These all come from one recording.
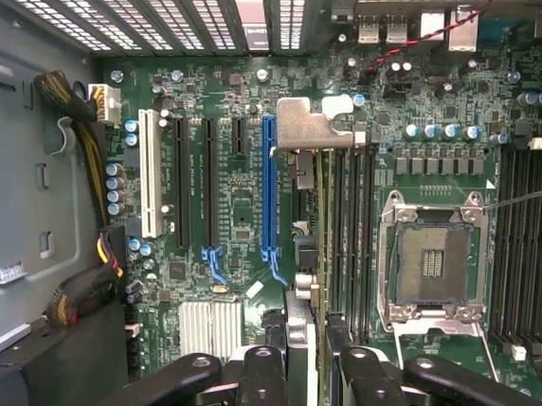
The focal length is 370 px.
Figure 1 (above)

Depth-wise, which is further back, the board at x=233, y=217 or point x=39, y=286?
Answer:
board at x=233, y=217
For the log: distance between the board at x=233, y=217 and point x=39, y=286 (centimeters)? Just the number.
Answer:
12.3
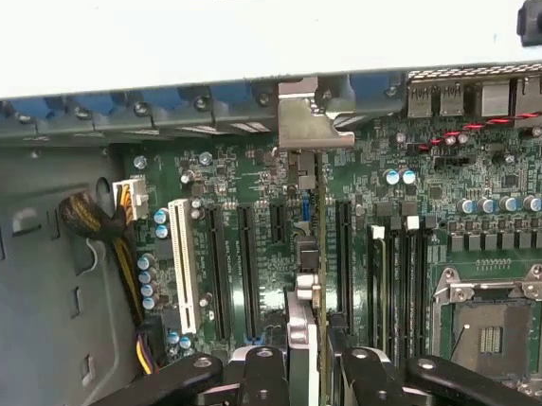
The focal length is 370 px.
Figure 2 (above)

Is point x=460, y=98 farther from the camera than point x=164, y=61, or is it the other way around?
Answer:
point x=460, y=98
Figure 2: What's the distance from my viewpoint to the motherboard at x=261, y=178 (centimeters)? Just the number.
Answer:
23.5
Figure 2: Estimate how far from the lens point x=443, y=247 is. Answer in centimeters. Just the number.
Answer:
23.4
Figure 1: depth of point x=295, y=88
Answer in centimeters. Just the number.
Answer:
25.6
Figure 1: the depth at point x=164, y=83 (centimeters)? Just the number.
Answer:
25.9
